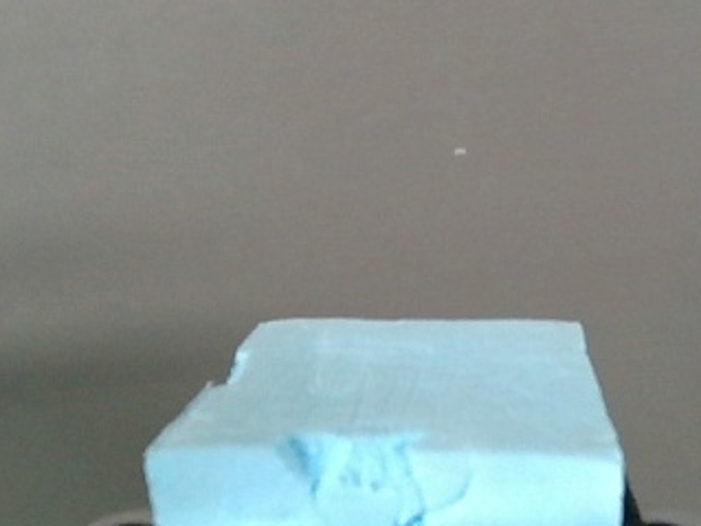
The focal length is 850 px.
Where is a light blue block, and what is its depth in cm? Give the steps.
Position in the image: (387, 507)
Edges: (154, 509), (620, 509)
Apparent size = 620 - 154 = 466 px
Real size ≈ 6.5 cm
Depth = focal length · real size / apparent size = 850 · 6.5 / 466 = 11.9 cm
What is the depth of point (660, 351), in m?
0.492
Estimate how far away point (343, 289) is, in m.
0.495
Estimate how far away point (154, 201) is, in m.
0.492
